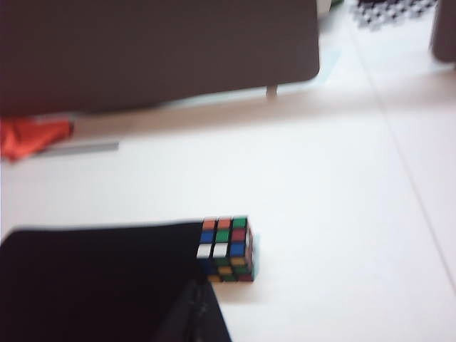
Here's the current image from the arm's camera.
In camera coordinates, the cube located at [226, 248] has a depth of 0.37 m.
